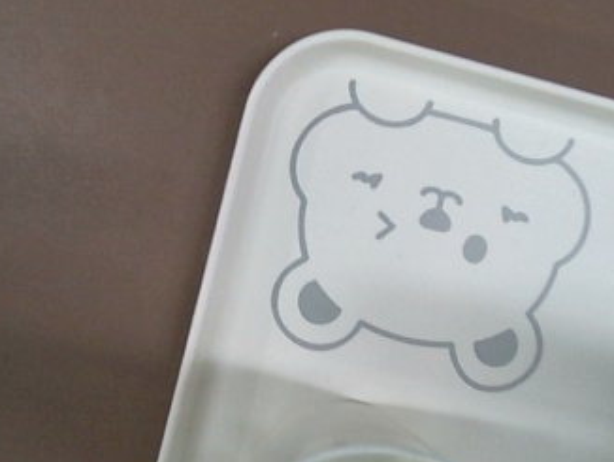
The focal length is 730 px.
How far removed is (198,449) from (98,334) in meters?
0.05

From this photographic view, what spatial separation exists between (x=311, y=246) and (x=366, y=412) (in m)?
0.06

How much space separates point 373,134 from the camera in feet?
0.80

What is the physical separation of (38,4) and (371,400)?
173mm

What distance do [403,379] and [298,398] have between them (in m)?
0.04

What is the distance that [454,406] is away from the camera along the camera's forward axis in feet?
0.81

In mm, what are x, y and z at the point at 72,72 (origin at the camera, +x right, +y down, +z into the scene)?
(-78, -53, 246)

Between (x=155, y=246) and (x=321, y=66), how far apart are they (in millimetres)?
81

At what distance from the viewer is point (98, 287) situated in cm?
24.7

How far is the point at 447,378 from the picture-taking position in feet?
0.81

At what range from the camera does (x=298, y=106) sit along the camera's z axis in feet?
0.80

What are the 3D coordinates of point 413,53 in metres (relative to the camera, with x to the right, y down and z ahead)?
(0.034, -0.056, 0.233)

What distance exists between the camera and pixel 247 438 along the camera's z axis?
0.804ft

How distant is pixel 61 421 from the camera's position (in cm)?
24.7

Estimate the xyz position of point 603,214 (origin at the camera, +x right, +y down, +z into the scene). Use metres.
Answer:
(0.101, -0.006, 0.247)

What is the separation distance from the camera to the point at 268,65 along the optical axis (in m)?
0.23

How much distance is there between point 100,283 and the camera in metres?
0.25

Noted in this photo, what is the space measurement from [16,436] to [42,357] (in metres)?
0.03
